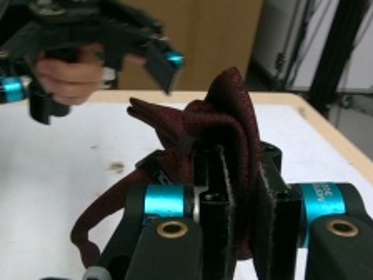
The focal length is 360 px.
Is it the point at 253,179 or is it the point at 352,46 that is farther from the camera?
the point at 352,46

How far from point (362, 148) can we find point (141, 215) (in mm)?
2212

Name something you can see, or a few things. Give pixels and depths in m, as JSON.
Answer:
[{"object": "strap", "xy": [247, 148], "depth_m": 0.099}]

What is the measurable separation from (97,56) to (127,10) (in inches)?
1.74

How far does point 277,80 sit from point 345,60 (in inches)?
38.27

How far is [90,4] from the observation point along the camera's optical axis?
0.282 meters

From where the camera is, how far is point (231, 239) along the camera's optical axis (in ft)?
0.277

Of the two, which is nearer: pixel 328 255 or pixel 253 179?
pixel 328 255

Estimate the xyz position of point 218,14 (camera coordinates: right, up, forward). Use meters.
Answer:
(0.179, 0.686, 2.010)

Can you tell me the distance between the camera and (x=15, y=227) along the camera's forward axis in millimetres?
348

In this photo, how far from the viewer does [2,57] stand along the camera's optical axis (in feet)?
0.737

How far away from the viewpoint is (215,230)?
0.081 meters

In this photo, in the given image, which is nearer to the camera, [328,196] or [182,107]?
[328,196]

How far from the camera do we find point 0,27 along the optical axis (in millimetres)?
253

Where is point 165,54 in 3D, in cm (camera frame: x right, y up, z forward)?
(-1.6, 6.5, 27.9)

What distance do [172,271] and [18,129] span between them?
1.630 ft

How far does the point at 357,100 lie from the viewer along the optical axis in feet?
8.786

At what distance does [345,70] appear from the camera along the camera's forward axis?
143.5cm
